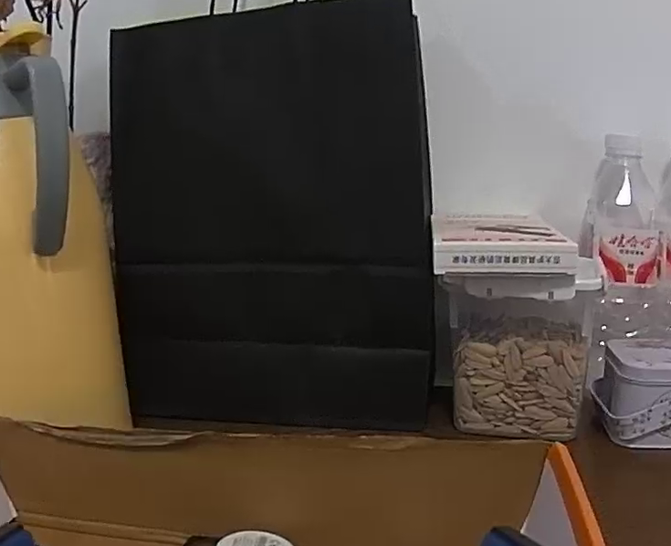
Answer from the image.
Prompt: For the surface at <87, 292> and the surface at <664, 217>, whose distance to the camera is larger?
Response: The surface at <664, 217> is farther.

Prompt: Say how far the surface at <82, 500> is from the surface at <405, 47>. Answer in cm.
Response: ~36.4 centimetres

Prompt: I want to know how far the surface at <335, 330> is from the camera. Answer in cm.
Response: Maybe 51.2 centimetres.

